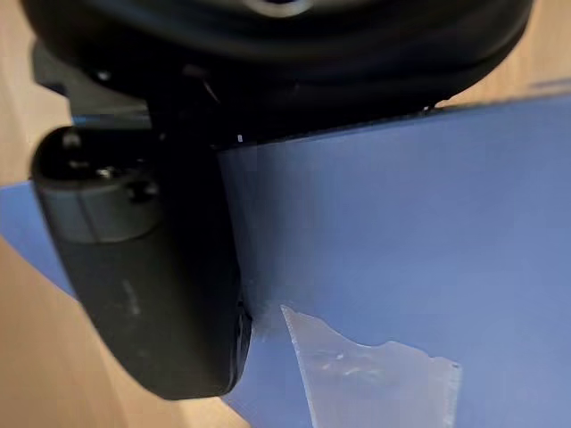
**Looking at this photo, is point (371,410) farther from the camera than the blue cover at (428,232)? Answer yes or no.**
Yes

